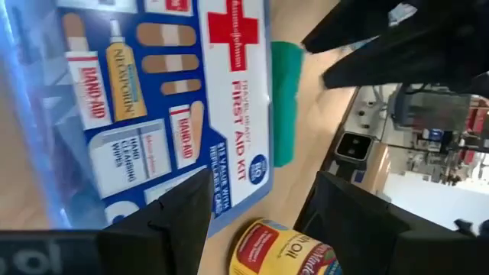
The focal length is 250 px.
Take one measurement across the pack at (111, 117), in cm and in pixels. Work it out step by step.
True span ~ 12.6 cm
Endpoints: (23, 117), (270, 117)
Span in pixels = 270 - 23 = 247 px
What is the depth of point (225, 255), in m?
0.224
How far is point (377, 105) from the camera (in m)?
2.879
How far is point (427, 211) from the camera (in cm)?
271.9
